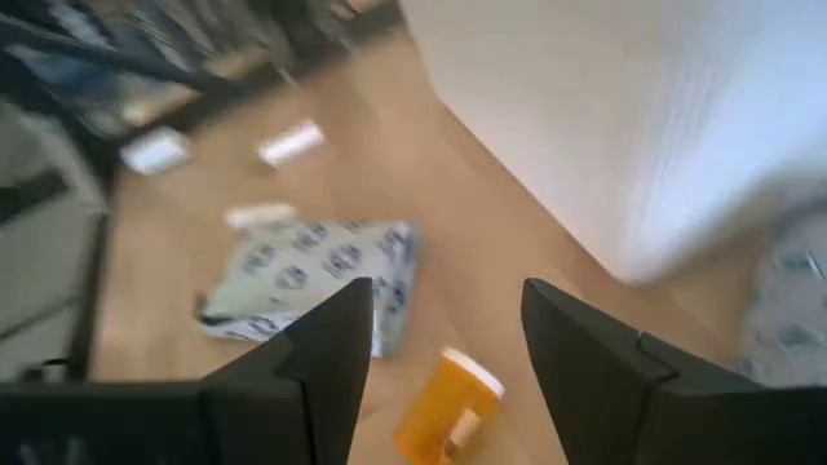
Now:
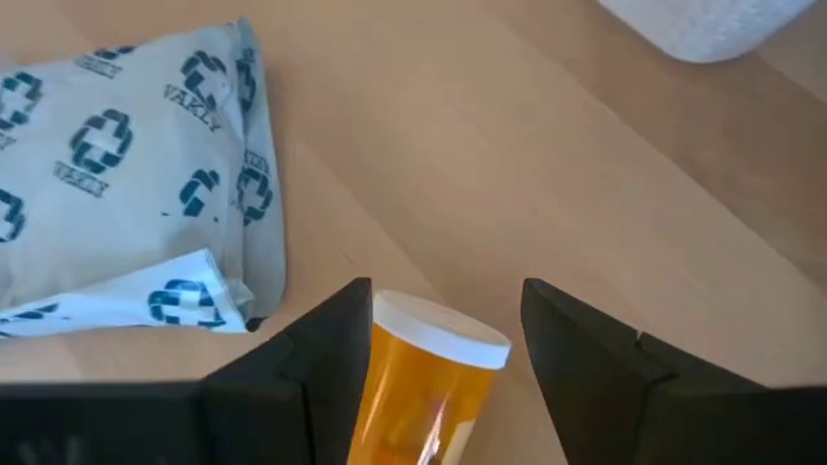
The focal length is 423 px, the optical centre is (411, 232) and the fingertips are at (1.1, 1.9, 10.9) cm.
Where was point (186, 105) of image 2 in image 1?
[384, 251]
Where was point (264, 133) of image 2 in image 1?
[409, 275]
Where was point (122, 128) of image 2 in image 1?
[356, 255]
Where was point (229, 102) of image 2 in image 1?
[399, 255]
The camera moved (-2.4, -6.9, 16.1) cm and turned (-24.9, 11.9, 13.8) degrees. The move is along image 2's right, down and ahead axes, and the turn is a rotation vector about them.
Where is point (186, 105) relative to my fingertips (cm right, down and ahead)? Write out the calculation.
Match in image 1: (384, 251)
Lens distortion: small
Without the rotation = (384, 251) rotated by (24.9, -11.9, -13.8) degrees = (269, 75)
Disparity in x = 269 − 186 = 83 px
Pixels from centre = 269 − 411 = -142 px
Depth = (focal length × move right − pixels from centre × move ahead) ÷ disparity = (423 × (-2.4) − (-142) × 16.1) ÷ 83 = (-1015.2 − (-2286.2)) ÷ 83 = 1271 ÷ 83 = 15.3 cm
Right of the camera = (x − centre x) × depth ÷ focal length = (186 − 411) × 15.3 ÷ 423 = -8.1 cm
Down from the camera = (y − centre y) × depth ÷ focal length = (105 − 232) × 15.3 ÷ 423 = -4.6 cm
Offset = (right, down, depth) − fingertips = (-8.1, -4.6, 15.3) − (1.1, 1.9, 10.9) = (-9.2, -6.5, 4.4) cm
Is that point where the fingertips would close? no
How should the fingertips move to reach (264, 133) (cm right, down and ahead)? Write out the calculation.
Match in image 1: (409, 275)
Lens distortion: small
Without the rotation = (409, 275) rotated by (24.9, -11.9, -13.8) degrees = (304, 96)
Disparity in x = 304 − 264 = 40 px
Pixels from centre = 304 − 411 = -107 px
Depth = (focal length × move right − pixels from centre × move ahead) ÷ disparity = (423 × (-2.4) − (-107) × 16.1) ÷ 40 = (-1015.2 − (-1722.7)) ÷ 40 = 707.5 ÷ 40 = 17.7 cm
Right of the camera = (x − centre x) × depth ÷ focal length = (264 − 411) × 17.7 ÷ 423 = -6.2 cm
Down from the camera = (y − centre y) × depth ÷ focal length = (133 − 232) × 17.7 ÷ 423 = -4.1 cm
Offset = (right, down, depth) − fingertips = (-6.2, -4.1, 17.7) − (1.1, 1.9, 10.9) = (-7.3, -6.0, 6.8) cm
Is that point where the fingertips would close? no
